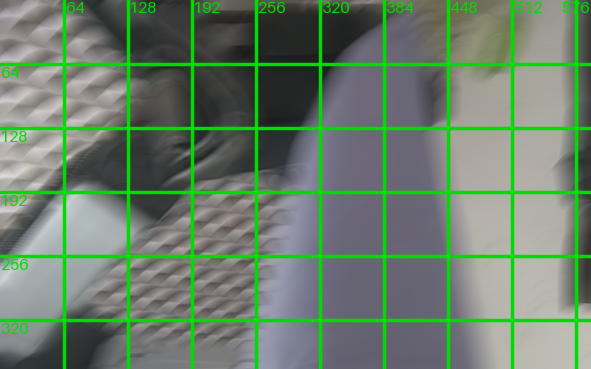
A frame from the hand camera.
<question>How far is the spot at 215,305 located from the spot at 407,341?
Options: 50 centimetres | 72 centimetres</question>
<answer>72 centimetres</answer>
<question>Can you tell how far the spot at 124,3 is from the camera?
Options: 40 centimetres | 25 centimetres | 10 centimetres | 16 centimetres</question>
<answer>25 centimetres</answer>
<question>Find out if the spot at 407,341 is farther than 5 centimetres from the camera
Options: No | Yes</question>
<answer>Yes</answer>
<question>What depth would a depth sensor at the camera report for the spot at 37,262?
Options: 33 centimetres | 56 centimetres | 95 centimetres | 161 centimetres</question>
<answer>33 centimetres</answer>
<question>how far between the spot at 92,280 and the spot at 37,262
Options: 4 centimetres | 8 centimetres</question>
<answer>4 centimetres</answer>
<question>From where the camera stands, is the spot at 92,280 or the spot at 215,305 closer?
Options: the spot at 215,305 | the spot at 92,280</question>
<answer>the spot at 92,280</answer>
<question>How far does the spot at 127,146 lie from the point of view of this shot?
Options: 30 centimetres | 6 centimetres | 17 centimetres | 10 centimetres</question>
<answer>30 centimetres</answer>
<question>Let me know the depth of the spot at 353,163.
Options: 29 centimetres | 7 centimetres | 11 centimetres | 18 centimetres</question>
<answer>11 centimetres</answer>
